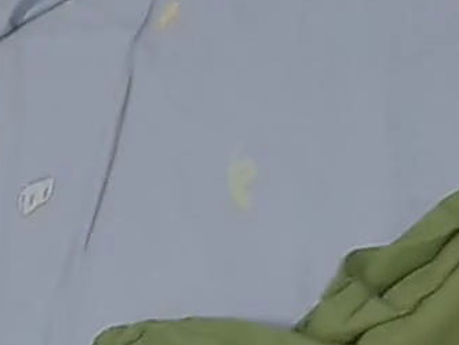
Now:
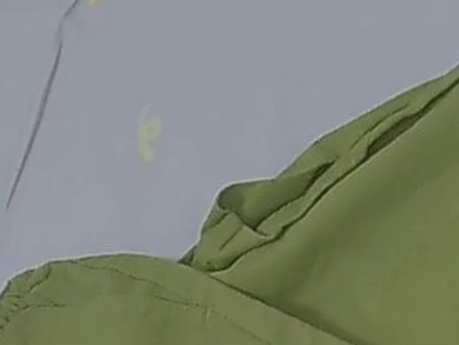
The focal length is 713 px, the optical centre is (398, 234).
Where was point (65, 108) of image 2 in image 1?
[142, 141]
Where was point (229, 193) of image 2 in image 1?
[353, 259]
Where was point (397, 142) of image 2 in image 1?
out of view
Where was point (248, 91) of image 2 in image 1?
[353, 134]
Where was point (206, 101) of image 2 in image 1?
[304, 142]
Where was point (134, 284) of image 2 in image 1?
out of view
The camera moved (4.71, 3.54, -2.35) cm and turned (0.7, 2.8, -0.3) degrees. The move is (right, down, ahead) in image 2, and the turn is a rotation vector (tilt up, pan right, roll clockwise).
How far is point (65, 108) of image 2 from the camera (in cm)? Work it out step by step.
Same point in image 1: (142, 141)
Lens distortion: too large to triangulate
Depth ≈ 53.0 cm
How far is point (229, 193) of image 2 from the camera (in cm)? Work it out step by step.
Same point in image 1: (353, 259)
Lens distortion: small
Corrected for the turn = (353, 259) rotated by (-0.7, -2.8, 0.3) degrees = (318, 268)
Shift in x = 318 - 229 = 89 px
Pixels from centre = 318 - 398 = -80 px
Depth = (focal length × move right - pixels from centre × move ahead) / shift = (713 × 4.71 - (-80) × (-2.35)) / 89 = (3358.23 - 188) / 89 = 3170.23 / 89 = 35.6 cm
